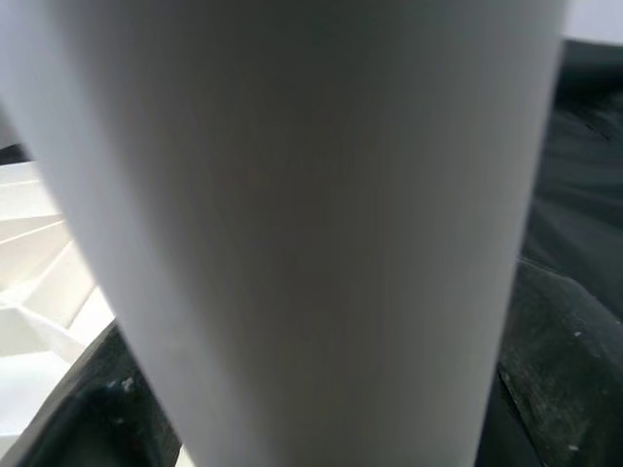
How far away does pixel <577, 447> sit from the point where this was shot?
Approximately 6.3 cm

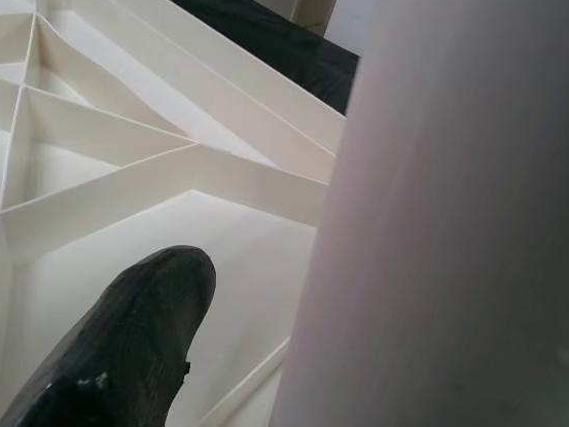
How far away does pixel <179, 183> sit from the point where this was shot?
Approximately 18.8 cm

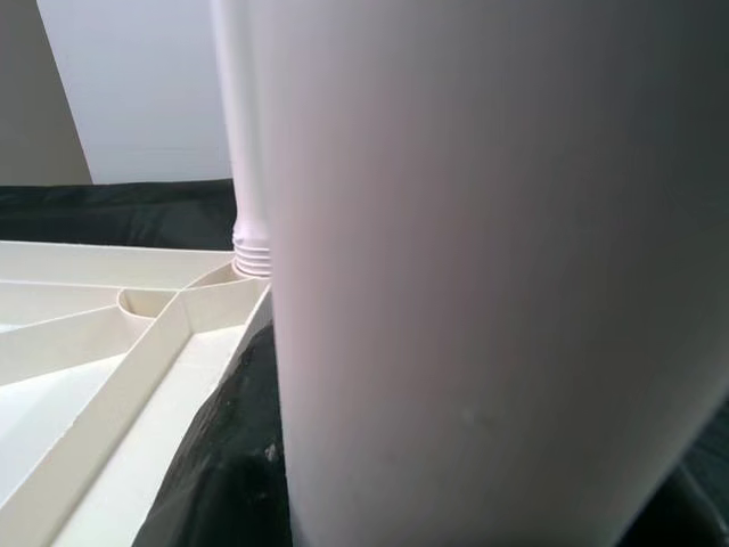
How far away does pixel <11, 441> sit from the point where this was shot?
Approximately 19.2 cm

